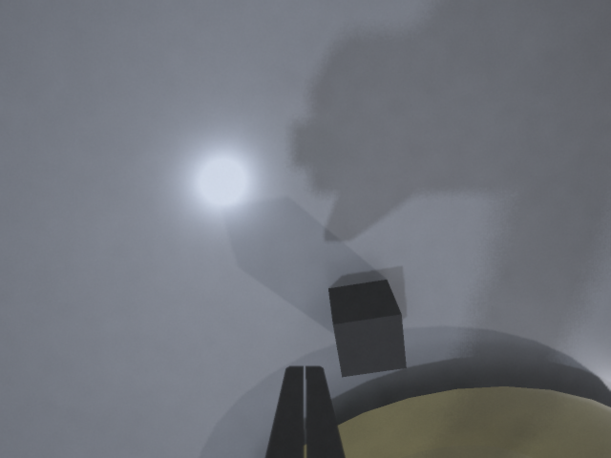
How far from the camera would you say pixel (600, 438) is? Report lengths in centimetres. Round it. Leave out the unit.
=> 20
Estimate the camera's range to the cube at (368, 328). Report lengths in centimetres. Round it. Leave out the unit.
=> 16
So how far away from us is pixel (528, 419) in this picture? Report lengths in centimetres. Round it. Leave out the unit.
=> 20
